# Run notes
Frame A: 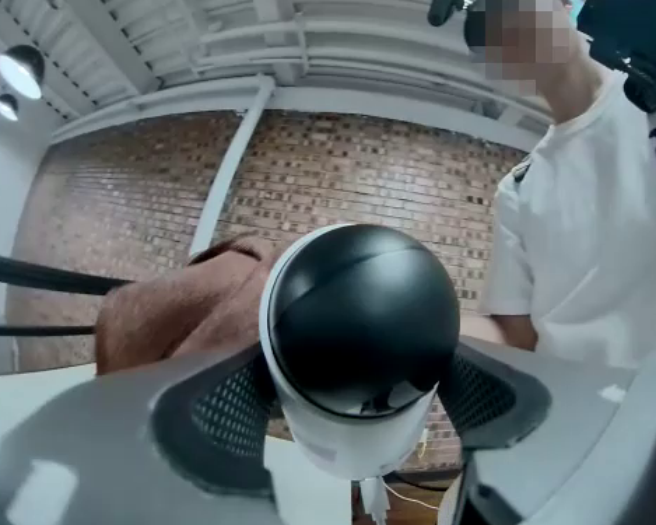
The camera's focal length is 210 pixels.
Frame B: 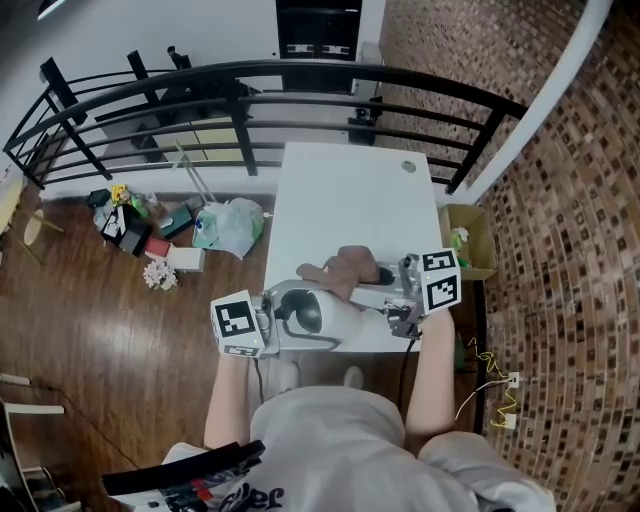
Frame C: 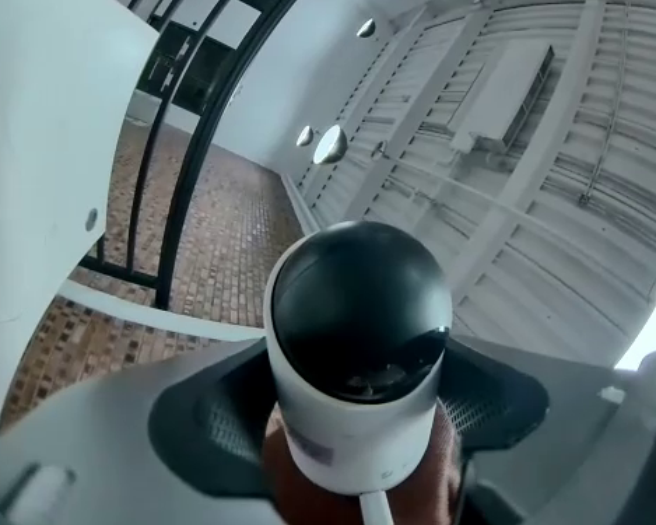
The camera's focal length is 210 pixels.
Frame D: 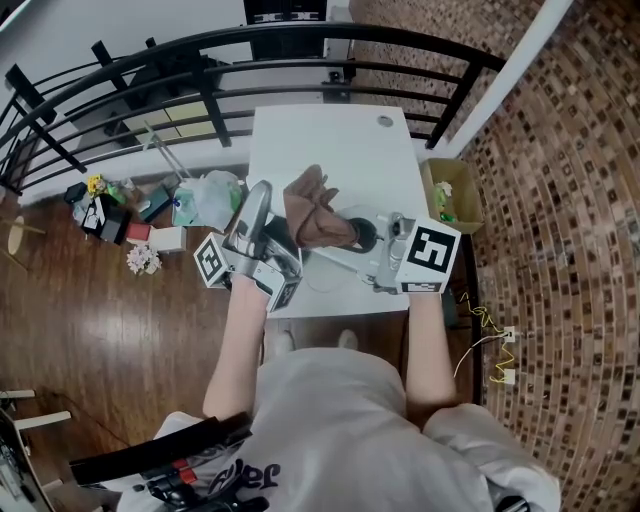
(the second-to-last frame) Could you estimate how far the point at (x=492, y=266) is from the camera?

1.449 m

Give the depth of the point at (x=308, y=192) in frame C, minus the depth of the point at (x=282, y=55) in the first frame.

3.612 m

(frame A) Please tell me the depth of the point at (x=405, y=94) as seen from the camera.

1.407 m

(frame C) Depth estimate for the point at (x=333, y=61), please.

4.013 m

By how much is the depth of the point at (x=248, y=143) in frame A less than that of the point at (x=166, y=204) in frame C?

0.549 m

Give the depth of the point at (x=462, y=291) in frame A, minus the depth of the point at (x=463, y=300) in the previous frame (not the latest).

-0.551 m

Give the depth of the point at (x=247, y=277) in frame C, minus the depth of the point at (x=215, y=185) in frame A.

0.642 m

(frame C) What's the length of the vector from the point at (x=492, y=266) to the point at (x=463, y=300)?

0.378 m

